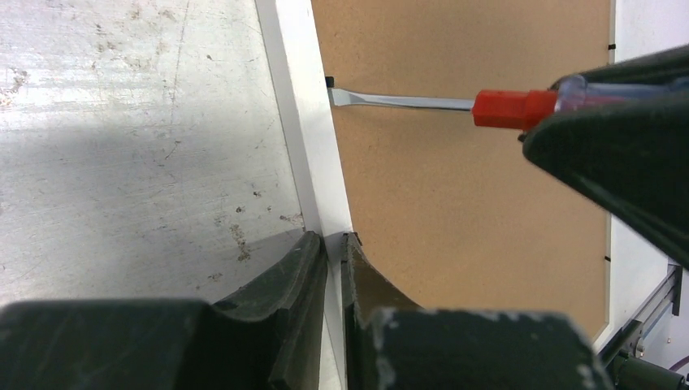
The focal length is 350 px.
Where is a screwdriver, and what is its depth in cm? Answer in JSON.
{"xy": [500, 109], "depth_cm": 10.2}
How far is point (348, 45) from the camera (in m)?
0.152
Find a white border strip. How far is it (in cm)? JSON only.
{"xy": [285, 50], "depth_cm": 13.0}
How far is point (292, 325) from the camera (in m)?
0.061
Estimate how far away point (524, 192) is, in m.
0.251
